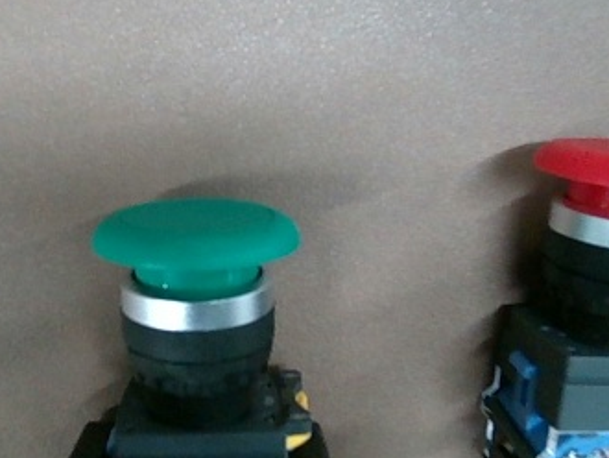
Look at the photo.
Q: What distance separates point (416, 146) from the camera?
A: ~151 millimetres
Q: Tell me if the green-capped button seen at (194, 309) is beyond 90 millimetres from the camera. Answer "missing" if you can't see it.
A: yes
